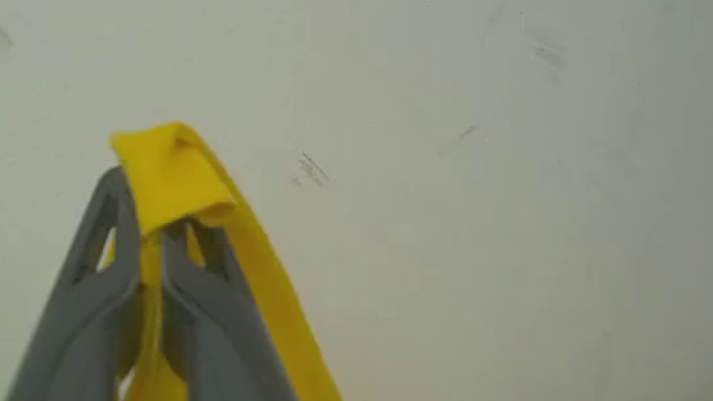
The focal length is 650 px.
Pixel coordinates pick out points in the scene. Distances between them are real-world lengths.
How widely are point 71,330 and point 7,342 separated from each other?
0.579 ft

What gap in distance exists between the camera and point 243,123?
230 millimetres

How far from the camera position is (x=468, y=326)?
0.938ft

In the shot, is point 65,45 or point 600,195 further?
point 600,195

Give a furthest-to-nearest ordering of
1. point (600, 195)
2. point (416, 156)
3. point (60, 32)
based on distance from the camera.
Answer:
point (600, 195) → point (416, 156) → point (60, 32)

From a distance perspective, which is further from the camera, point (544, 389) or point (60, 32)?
point (544, 389)

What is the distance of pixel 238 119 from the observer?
23.0 centimetres

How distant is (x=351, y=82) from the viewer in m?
0.26

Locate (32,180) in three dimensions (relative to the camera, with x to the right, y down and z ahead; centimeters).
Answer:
(-11.5, -0.5, 21.8)

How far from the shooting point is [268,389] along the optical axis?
69mm

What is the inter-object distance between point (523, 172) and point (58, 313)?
0.24 m

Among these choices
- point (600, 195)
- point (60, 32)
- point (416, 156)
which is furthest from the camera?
point (600, 195)

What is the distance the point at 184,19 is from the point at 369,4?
0.07 m

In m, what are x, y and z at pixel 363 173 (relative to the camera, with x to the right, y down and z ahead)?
(0.002, -0.011, 0.256)

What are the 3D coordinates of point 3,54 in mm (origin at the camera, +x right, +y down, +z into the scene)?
(-127, -51, 211)

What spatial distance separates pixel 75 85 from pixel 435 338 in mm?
168

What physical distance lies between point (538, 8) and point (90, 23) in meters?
0.19

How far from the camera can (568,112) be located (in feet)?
0.99

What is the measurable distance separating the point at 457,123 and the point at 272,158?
0.273 ft

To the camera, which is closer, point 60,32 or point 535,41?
point 60,32

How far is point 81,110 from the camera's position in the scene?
0.22 metres

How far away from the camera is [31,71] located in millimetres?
215

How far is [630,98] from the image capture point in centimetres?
31.6
